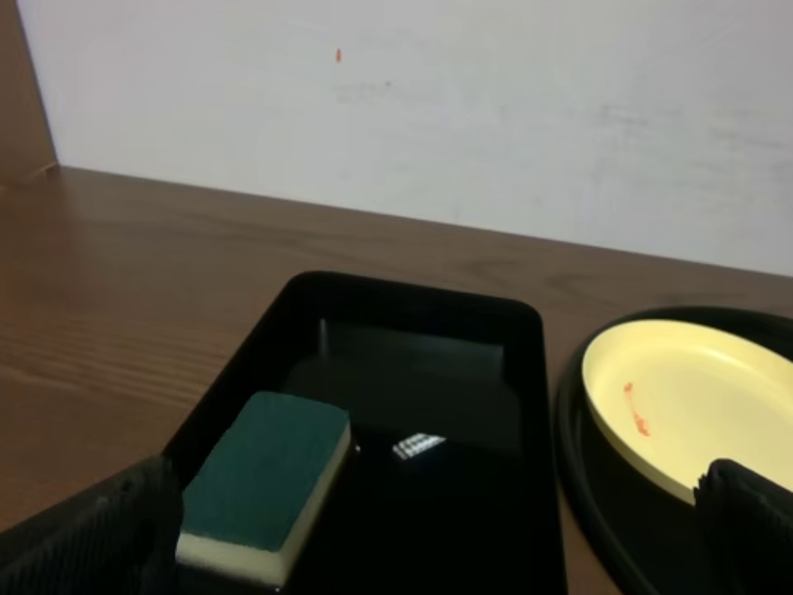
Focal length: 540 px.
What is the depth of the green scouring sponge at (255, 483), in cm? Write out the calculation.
Real size ≈ 6.1 cm
Opposite edges: (205, 459), (317, 513)
Size in the image = √((317 - 205)² + (513 - 459)²) = 124 px
Depth = focal length · real size / size in the image = 540 · 6.1 / 124 = 26.6 cm
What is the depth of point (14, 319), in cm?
39.1
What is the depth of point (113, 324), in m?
0.400
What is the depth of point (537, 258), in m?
0.575
